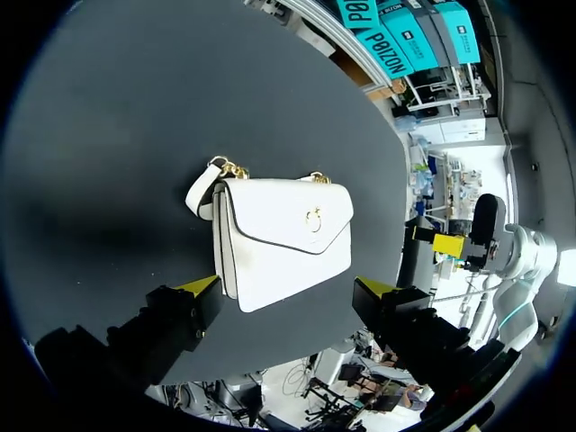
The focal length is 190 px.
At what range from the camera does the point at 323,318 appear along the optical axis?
0.344 m

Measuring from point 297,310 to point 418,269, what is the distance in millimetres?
1017

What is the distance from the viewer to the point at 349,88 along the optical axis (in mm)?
404

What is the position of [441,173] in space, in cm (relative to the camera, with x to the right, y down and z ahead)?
(380.5, -101.8, 349.8)

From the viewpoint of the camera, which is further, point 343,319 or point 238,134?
point 343,319

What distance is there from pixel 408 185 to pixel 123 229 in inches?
157.14

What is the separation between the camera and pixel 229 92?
0.215 m

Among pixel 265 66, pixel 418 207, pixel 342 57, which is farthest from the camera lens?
pixel 418 207

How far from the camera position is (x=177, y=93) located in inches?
6.71

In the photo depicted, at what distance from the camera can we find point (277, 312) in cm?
27.1

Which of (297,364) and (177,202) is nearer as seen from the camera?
(177,202)

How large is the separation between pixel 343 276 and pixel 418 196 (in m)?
4.246

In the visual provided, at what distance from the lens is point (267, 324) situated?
0.260 m

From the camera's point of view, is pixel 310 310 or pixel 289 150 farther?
pixel 310 310

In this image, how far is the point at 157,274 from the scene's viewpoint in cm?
16.6

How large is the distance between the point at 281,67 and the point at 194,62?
15.7 centimetres

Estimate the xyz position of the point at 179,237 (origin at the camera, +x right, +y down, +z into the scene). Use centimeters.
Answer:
(-11.9, 2.5, 18.5)

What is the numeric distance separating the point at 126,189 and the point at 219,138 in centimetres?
12.7

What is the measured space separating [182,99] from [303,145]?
0.200 m

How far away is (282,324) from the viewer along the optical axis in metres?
0.277

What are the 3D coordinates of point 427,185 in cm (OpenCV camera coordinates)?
(290.0, -59.0, 313.2)

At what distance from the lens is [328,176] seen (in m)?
0.338

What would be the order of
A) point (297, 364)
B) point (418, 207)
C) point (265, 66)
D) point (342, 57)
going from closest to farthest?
point (265, 66) → point (342, 57) → point (297, 364) → point (418, 207)
